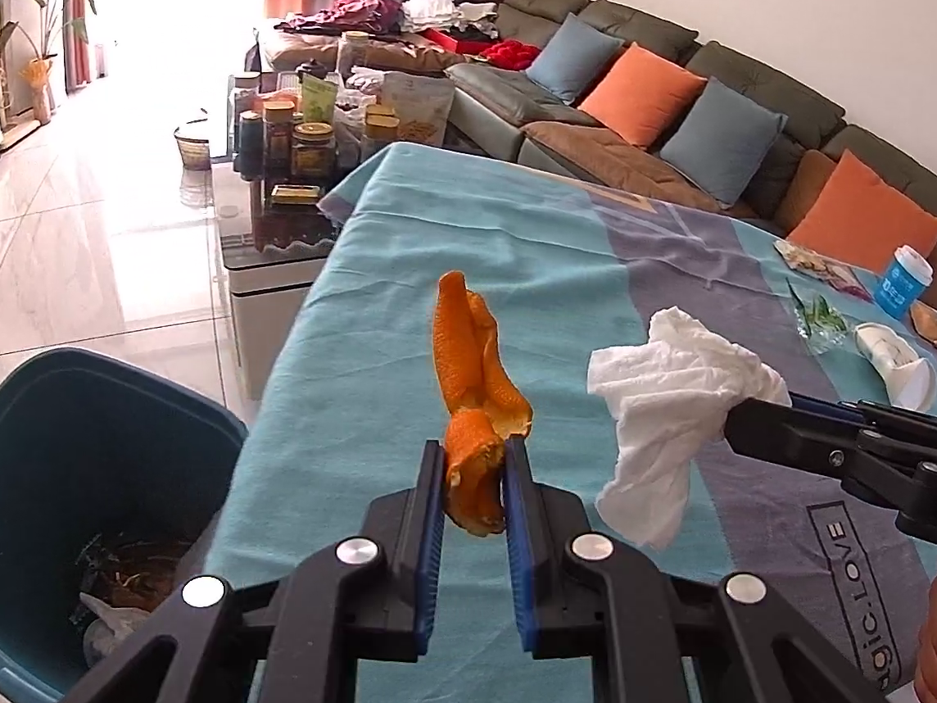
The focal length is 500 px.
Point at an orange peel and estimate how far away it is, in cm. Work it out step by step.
Location: (486, 406)
Edges: (446, 405), (525, 398)
Apparent size = sqrt((525 - 446)**2 + (405 - 398)**2) = 79 px
Actual size ~ 2.0 cm
Distance = focal length * actual size / apparent size = 500 * 2.0 / 79 = 12.7 cm
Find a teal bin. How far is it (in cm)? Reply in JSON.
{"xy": [85, 443], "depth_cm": 25.5}
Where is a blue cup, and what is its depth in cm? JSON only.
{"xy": [895, 284], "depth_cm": 42.5}
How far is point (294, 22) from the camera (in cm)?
225.9
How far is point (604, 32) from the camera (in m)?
2.045
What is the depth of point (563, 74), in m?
2.046
